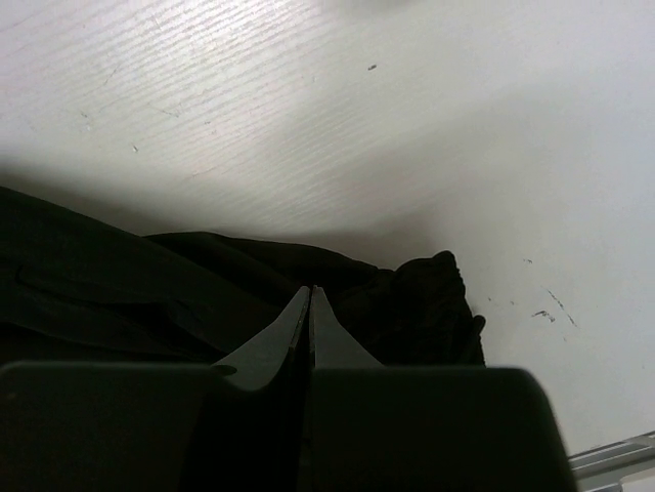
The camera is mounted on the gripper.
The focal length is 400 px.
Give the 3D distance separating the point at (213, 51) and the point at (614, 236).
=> About 237mm.
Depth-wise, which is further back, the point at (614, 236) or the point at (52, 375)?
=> The point at (614, 236).
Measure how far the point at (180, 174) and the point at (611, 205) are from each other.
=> About 235mm.
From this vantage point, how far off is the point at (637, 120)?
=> About 202mm.
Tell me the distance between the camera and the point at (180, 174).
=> About 212mm.
